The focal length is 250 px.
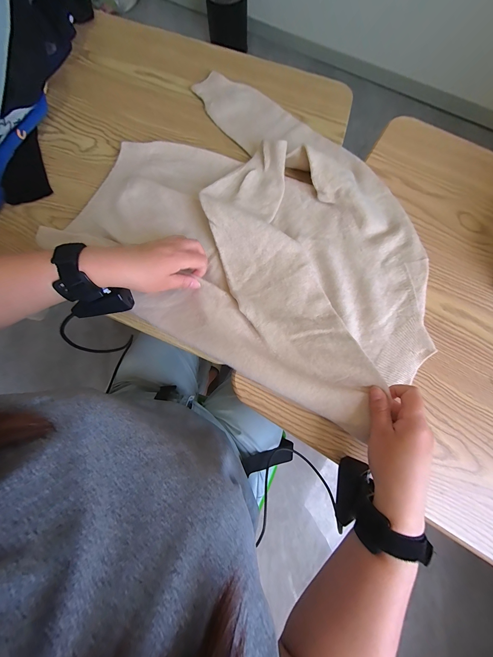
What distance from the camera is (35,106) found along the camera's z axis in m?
0.446

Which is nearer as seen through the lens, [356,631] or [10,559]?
[10,559]

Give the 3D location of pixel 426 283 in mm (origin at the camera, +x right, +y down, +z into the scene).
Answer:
(267, -66, 371)

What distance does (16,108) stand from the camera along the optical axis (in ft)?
1.387

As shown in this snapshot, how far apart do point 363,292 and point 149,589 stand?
378 mm

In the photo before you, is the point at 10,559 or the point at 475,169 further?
the point at 475,169

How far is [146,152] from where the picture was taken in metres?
0.438

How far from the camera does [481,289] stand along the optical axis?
37.8cm

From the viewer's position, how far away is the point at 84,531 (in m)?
0.151

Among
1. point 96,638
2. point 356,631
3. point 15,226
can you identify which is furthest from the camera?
point 15,226

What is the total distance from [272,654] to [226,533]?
0.069 m

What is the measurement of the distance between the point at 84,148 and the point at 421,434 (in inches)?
26.37

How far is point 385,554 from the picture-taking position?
229 mm

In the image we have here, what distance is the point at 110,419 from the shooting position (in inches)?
8.97

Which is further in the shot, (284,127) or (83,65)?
(83,65)

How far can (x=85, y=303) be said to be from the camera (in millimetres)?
312

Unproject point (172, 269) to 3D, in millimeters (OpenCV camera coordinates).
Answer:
(-93, -75, 318)

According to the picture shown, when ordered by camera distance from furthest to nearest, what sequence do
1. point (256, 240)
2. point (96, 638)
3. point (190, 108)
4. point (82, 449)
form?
point (190, 108) → point (256, 240) → point (82, 449) → point (96, 638)

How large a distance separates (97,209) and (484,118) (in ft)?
7.659

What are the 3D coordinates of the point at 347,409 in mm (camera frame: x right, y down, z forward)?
(123, 98, 306)

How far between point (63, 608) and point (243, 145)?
22.78 inches

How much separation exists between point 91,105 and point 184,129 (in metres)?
0.196

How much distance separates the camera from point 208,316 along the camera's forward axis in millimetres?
344
